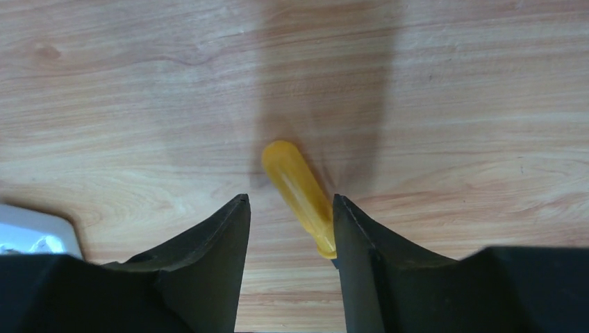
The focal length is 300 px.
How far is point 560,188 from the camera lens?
0.468 feet

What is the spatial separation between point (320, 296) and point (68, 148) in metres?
0.189

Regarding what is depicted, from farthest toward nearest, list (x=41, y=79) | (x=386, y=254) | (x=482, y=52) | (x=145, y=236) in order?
(x=145, y=236) > (x=41, y=79) > (x=482, y=52) > (x=386, y=254)

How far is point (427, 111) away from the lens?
0.123 m

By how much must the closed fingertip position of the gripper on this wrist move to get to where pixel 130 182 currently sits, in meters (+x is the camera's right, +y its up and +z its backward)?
(-0.083, 0.008, -0.014)

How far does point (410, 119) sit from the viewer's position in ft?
0.414

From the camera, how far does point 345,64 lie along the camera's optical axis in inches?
4.48

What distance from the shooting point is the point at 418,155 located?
0.137 metres

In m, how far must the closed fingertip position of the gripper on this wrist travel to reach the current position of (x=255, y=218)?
0.031

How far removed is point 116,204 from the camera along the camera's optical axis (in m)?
0.176

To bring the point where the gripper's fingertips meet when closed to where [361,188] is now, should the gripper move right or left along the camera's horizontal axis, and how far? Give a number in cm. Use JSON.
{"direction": "right", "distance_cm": 4.2}

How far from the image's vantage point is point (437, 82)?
0.378 feet

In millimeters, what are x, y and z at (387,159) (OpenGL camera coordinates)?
(45, 3, -140)

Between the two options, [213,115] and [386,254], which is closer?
[386,254]

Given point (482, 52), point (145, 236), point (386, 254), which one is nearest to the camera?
point (386, 254)

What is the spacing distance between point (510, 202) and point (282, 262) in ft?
0.446

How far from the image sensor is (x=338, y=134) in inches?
5.27

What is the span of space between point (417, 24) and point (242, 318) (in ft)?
0.838

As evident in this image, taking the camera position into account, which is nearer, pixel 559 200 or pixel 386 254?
pixel 386 254

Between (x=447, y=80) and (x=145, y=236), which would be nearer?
(x=447, y=80)

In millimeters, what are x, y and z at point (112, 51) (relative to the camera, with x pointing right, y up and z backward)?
(-71, 45, -118)

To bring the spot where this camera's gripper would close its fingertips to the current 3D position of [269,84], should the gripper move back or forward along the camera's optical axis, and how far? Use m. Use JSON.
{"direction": "back", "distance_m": 0.028}

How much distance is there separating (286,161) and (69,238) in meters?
0.153

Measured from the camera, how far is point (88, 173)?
0.162 m

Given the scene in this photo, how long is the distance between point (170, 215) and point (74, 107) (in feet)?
0.250

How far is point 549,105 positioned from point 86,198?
23.6 cm

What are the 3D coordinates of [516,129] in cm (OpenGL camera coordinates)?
(9.5, 1.5, -12.5)
